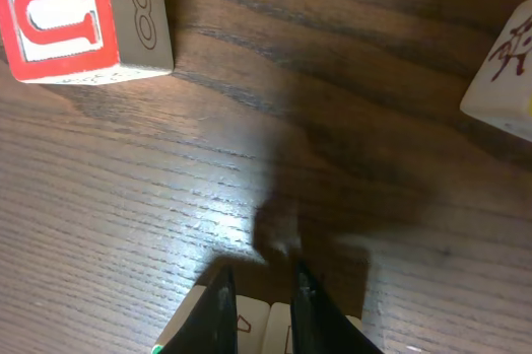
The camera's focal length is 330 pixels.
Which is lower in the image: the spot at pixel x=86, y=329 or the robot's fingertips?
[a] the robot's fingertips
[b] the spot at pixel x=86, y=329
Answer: [b] the spot at pixel x=86, y=329
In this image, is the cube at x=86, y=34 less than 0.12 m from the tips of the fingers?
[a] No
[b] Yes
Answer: [b] Yes
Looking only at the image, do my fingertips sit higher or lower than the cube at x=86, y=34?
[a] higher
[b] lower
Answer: [b] lower
